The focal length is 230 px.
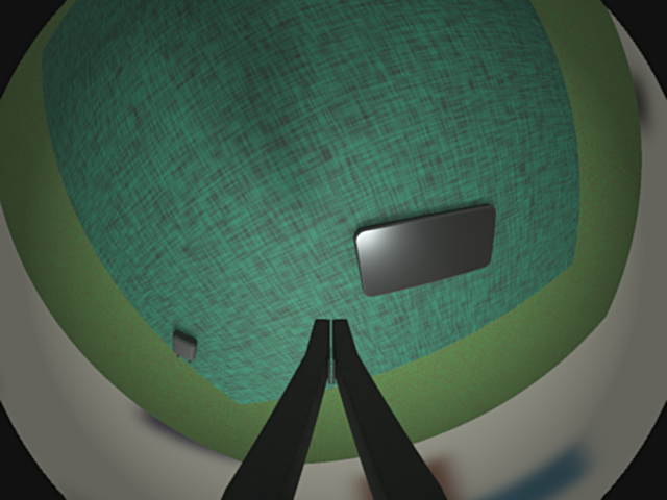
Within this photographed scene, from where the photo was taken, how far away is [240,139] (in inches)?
5.98

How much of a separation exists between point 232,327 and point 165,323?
0.105m

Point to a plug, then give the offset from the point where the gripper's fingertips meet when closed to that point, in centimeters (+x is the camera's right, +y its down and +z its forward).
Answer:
(184, 345), offset (-18.6, 8.4, 12.8)

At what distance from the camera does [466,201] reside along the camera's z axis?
183 mm

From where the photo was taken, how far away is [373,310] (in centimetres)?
22.9

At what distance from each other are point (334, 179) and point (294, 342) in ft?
0.599

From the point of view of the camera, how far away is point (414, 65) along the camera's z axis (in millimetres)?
131

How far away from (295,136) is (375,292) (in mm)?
152

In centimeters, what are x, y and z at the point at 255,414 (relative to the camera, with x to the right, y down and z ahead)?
(-84.5, 178.6, 192.5)

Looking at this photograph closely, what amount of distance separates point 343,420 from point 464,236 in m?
2.646

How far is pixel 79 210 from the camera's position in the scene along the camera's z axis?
0.155 meters

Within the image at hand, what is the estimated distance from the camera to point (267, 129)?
15.1 cm

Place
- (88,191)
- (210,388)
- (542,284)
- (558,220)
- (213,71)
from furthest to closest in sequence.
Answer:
1. (210,388)
2. (542,284)
3. (558,220)
4. (88,191)
5. (213,71)

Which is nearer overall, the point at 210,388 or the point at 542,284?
the point at 542,284

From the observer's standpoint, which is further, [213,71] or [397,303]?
[397,303]

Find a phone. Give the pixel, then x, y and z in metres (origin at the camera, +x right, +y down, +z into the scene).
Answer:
(424, 248), at (0.081, -0.001, 0.192)

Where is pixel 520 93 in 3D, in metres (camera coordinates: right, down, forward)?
(0.188, -0.157, 0.133)

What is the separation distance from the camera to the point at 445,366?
1676 mm

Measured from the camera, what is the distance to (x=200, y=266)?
0.197m
